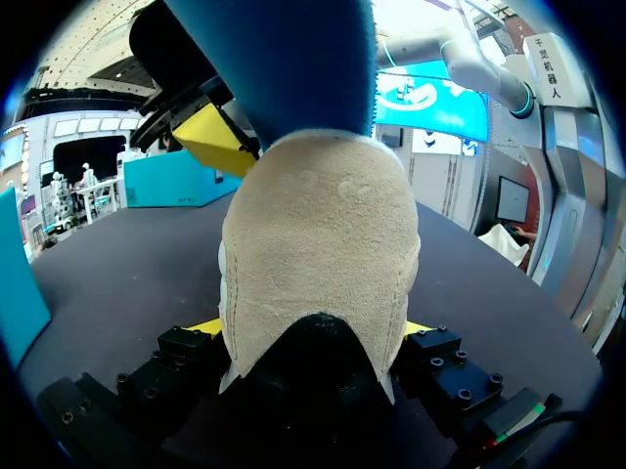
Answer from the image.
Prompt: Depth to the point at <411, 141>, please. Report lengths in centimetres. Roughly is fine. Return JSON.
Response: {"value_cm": 413}

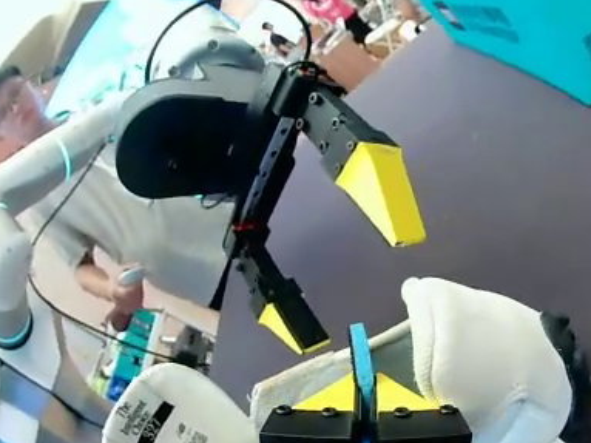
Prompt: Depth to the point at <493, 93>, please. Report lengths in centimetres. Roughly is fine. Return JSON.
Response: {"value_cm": 29}

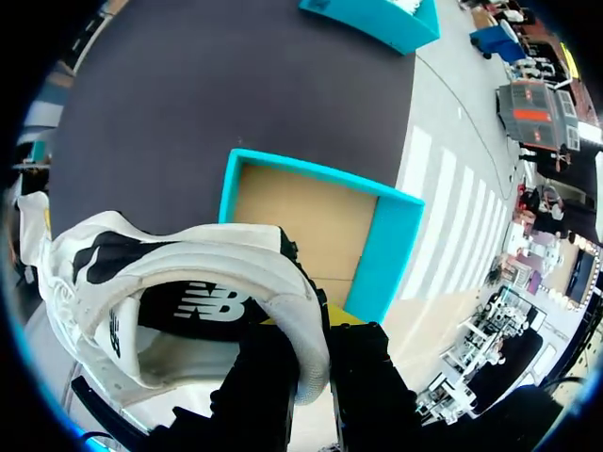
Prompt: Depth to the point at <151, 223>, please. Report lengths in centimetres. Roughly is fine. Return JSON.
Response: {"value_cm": 29}

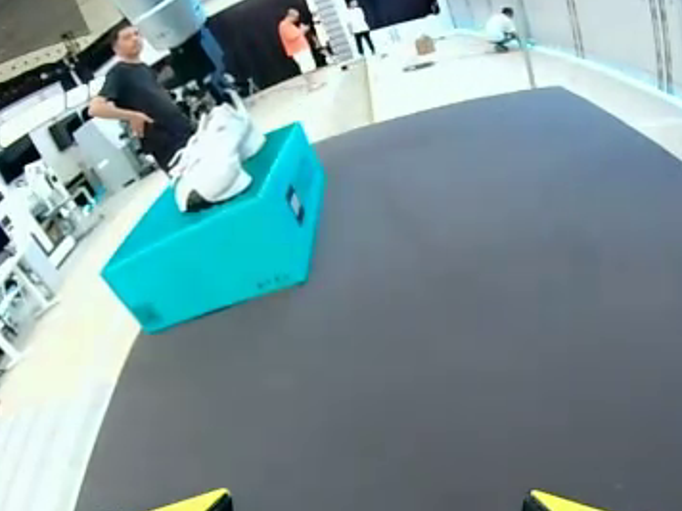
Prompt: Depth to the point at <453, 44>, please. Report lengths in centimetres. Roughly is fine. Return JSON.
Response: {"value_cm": 627}

